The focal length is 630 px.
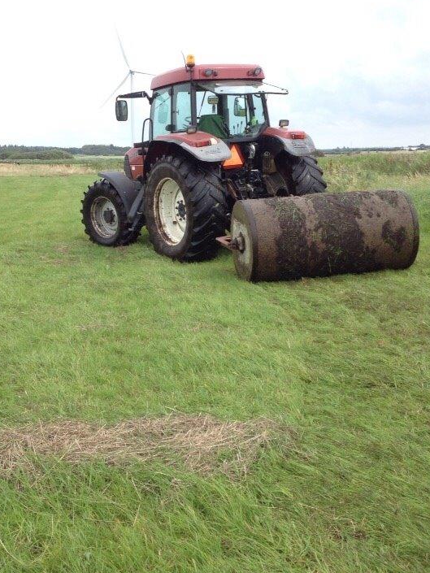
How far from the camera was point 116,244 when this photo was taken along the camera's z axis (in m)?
8.84

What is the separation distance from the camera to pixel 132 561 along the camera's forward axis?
2.14 metres

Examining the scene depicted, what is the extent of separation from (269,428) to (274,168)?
5.40 metres

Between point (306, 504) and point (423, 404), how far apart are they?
115 centimetres

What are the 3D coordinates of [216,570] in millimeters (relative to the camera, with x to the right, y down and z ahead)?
(5, 923, 2096)

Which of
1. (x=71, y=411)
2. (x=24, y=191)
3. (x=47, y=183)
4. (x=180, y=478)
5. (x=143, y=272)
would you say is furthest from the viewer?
(x=47, y=183)

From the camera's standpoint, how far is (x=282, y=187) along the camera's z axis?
310 inches

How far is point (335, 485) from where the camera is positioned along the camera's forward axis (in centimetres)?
256

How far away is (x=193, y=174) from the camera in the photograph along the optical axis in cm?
710

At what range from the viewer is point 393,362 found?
3.91m

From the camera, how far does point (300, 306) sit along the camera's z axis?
528 centimetres

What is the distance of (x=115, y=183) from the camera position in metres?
8.77

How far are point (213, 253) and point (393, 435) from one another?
184 inches

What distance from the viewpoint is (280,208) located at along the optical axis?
19.9ft

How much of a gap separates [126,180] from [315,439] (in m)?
6.59

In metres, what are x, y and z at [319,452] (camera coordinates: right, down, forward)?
(0.46, 0.73, 2.81)

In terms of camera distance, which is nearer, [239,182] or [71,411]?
[71,411]

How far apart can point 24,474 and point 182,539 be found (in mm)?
799

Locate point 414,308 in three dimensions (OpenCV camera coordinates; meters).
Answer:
(1.62, 0.18, 5.14)

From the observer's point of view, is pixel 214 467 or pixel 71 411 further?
pixel 71 411

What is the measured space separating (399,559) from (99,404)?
1.68 m

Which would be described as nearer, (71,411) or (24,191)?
(71,411)

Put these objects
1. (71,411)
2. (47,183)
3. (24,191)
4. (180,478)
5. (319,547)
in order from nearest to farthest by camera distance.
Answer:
(319,547)
(180,478)
(71,411)
(24,191)
(47,183)
